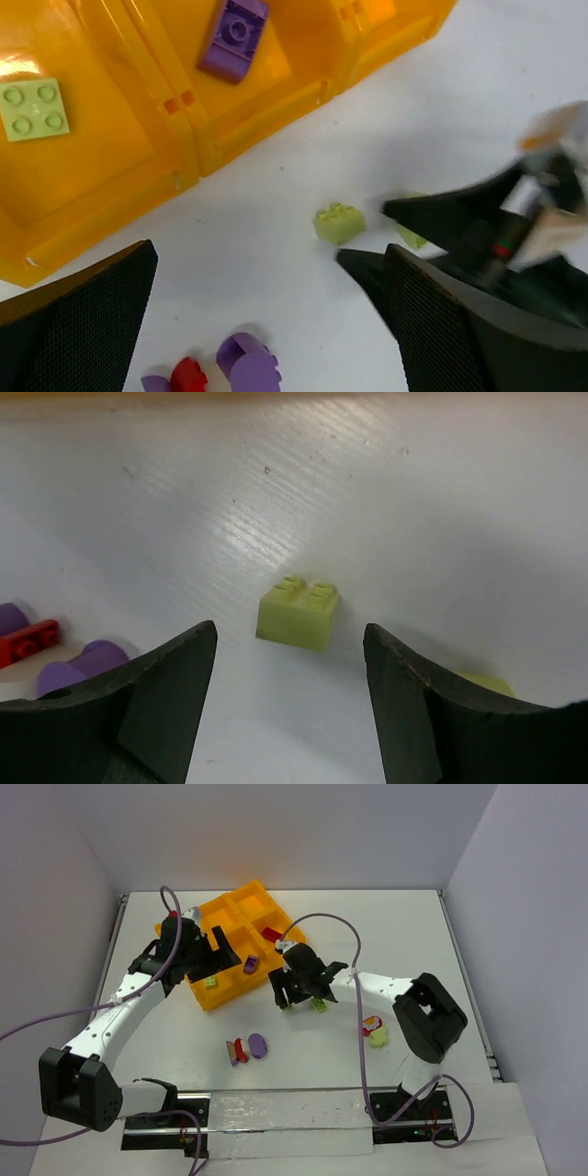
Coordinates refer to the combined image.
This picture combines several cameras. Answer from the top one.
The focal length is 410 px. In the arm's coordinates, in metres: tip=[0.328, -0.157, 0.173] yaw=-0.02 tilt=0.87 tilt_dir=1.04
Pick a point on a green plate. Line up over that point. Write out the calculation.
Green plate: at (32, 110)
Spot straight below the gripper: (174, 199)
Offset right in the image ≈ -0.075 m
Offset up in the image ≈ 0.054 m
Image right, in the arm's axes = (cos(yaw), sin(yaw)) = (cos(-0.02), sin(-0.02)) = (1.000, -0.020)
Image up, in the arm's axes = (-sin(yaw), cos(yaw)) = (0.020, 1.000)
Move = offset right × image right + offset up × image up = -0.075 × (1.000, -0.020) + 0.054 × (0.020, 1.000) = (-0.074, 0.056) m
Target = tip + move = (0.328, -0.157) + (-0.074, 0.056) = (0.254, -0.101) m
Length of the move = √((-0.074)² + 0.056²) = 0.093 m
Lined up to begin with (within 0.02 m)? 0.093 ≥ 0.02, so no
